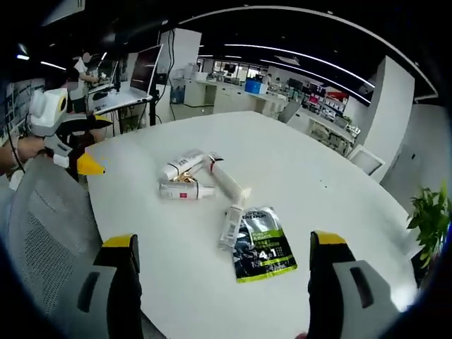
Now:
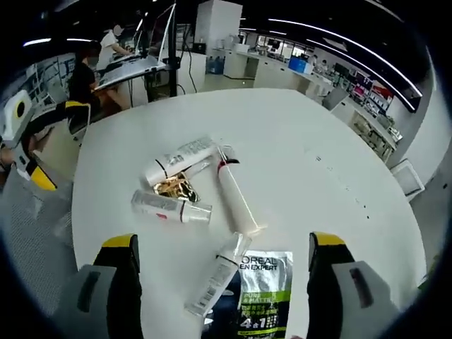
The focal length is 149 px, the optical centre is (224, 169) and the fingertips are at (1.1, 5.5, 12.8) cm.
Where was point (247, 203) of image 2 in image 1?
[236, 181]
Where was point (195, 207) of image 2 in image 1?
[204, 187]
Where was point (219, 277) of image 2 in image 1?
[234, 217]
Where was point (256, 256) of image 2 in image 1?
[251, 211]
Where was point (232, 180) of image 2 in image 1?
[222, 170]
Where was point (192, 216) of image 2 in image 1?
[203, 193]
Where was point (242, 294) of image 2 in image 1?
[251, 234]
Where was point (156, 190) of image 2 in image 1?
[174, 181]
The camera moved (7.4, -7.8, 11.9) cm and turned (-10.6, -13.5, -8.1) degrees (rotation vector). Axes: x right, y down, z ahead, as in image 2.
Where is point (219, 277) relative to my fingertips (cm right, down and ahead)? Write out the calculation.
Same point in image 1: (234, 217)
Lens distortion: too large to triangulate
Estimated depth ~ 13.7 cm
Right of the camera ~ -0.6 cm
Down from the camera ~ 12.3 cm
From the fingertips = (right, down, depth) - fingertips = (-0.6, 12.3, 13.7) - (1.1, 5.5, 12.8) = (-1.7, 6.8, 0.9) cm
Between the fingers? no
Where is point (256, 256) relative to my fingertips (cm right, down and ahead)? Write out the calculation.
Same point in image 1: (251, 211)
Lens distortion: too large to triangulate
Estimated depth ~ 18.4 cm
Right of the camera ~ 4.6 cm
Down from the camera ~ 12.4 cm
From the fingertips = (right, down, depth) - fingertips = (4.6, 12.4, 18.4) - (1.1, 5.5, 12.8) = (3.5, 6.9, 5.6) cm
Between the fingers? no
